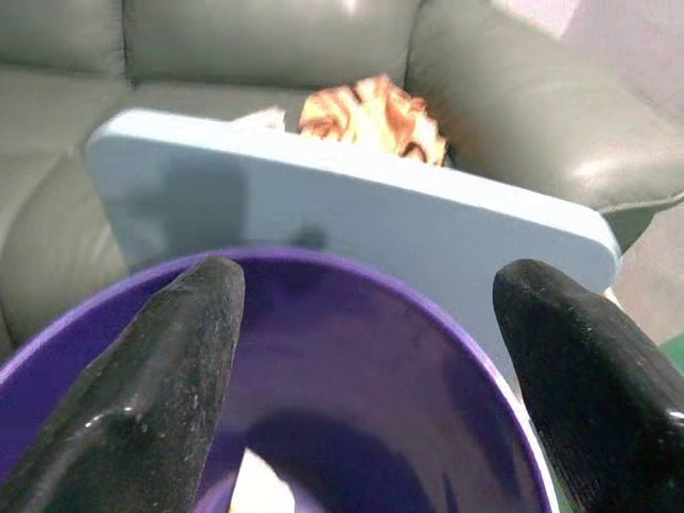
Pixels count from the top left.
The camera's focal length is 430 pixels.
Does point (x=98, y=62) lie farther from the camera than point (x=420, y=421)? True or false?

true

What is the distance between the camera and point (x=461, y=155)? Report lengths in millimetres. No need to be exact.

639

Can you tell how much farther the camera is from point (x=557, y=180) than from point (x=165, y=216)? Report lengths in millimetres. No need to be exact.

169

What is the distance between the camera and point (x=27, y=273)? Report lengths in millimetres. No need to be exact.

471

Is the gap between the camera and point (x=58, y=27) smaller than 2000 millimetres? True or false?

true

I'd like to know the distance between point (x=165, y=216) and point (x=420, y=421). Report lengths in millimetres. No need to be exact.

239

